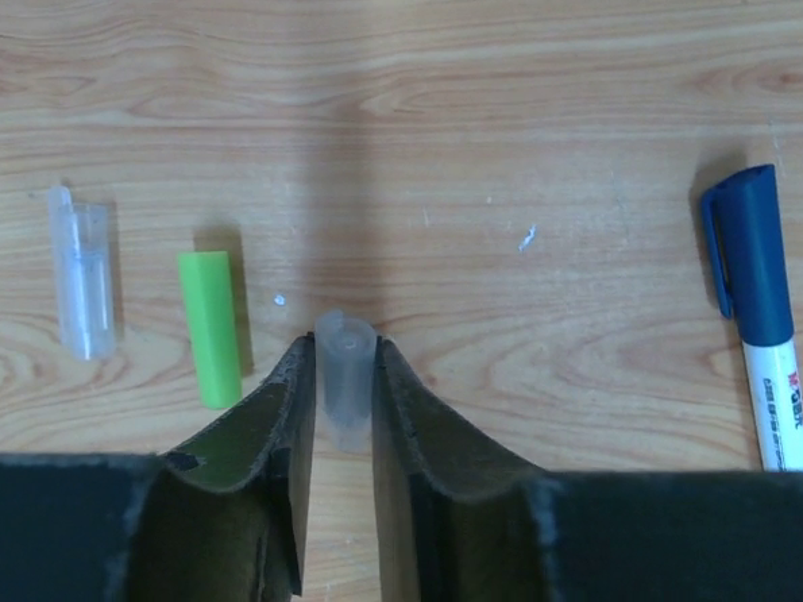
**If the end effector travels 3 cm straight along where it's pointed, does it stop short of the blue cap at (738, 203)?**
no

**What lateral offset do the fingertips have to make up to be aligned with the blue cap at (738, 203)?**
Close to 3 in right.

